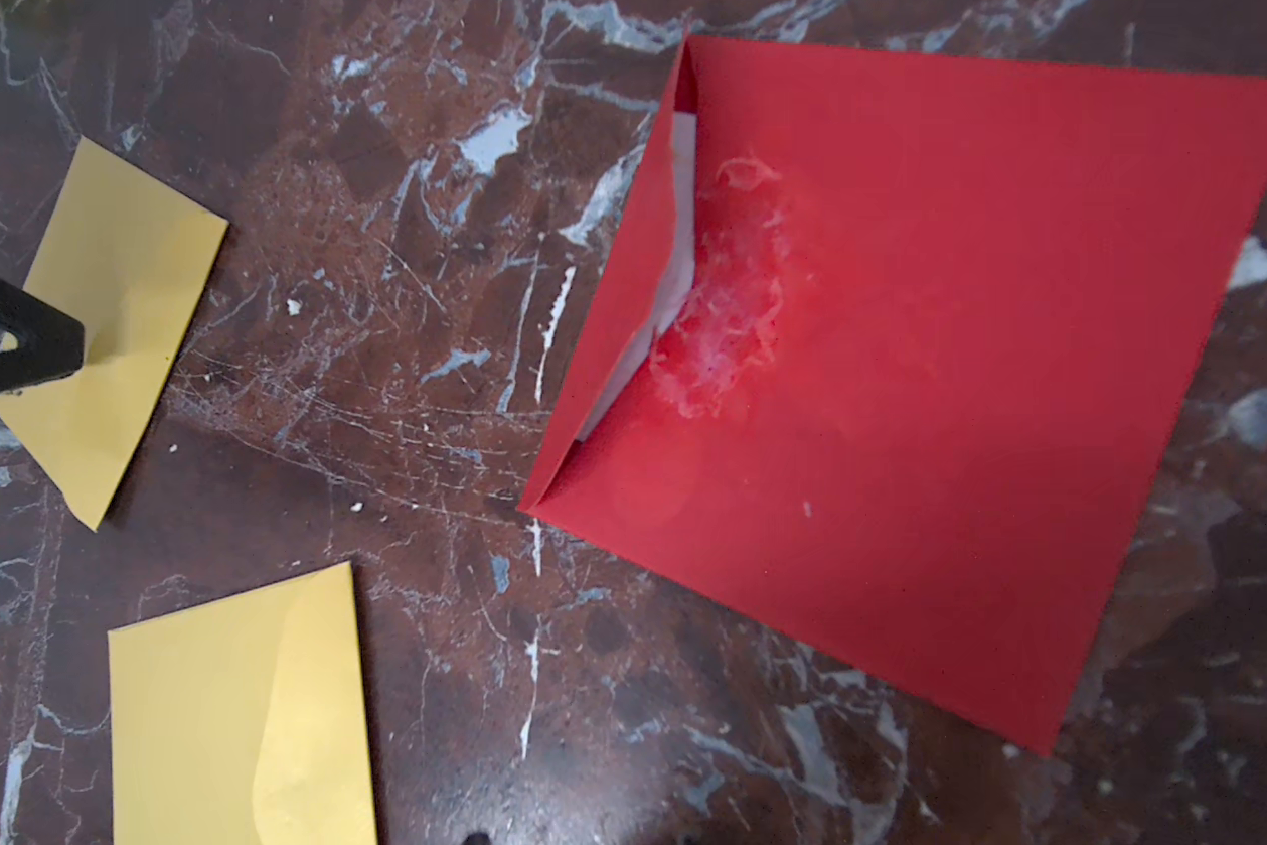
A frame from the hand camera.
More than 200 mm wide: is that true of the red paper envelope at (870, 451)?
Nope
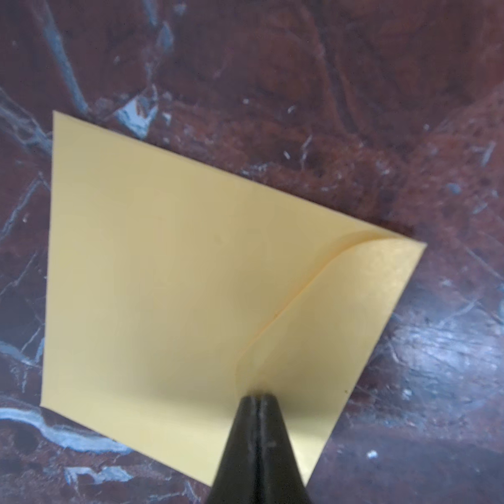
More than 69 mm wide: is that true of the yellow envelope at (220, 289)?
Yep
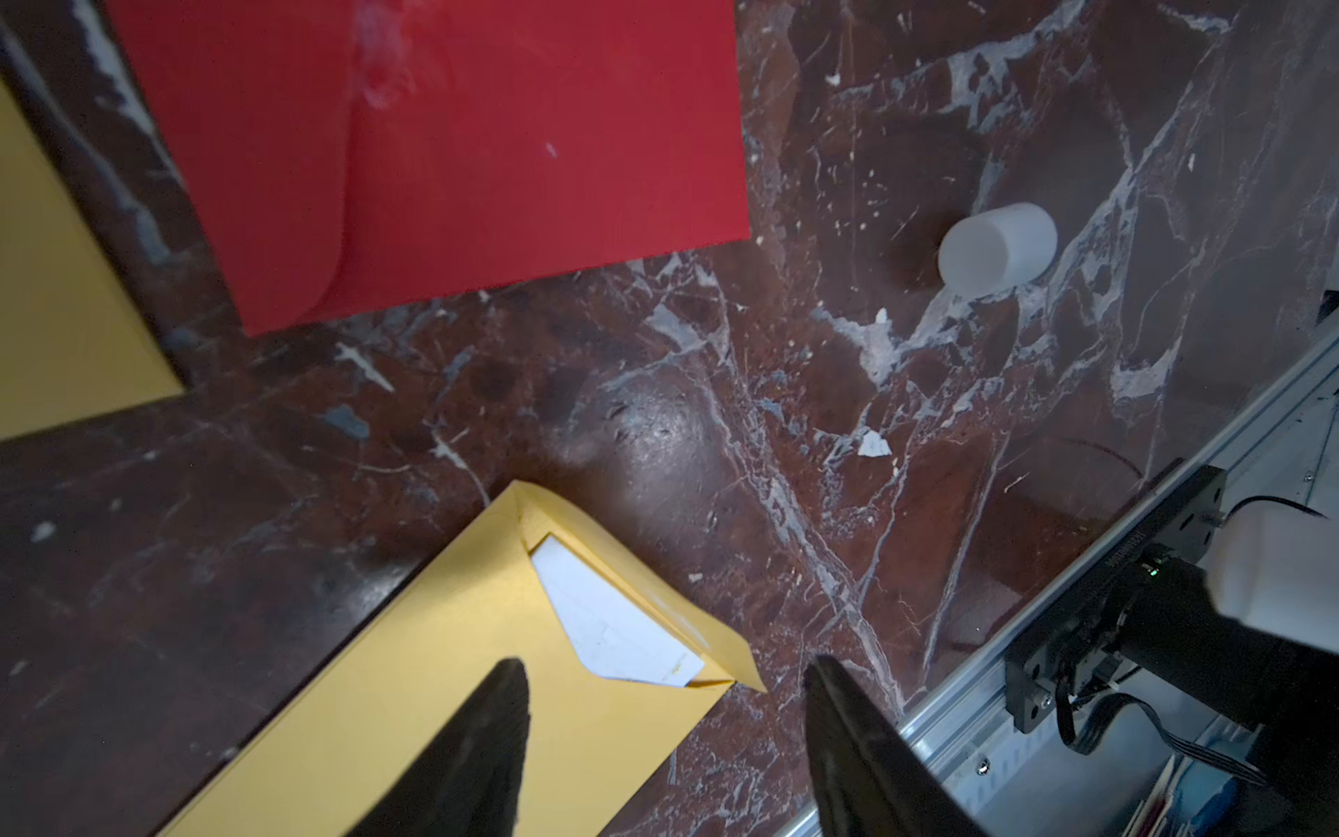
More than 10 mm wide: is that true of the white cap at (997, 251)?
Yep
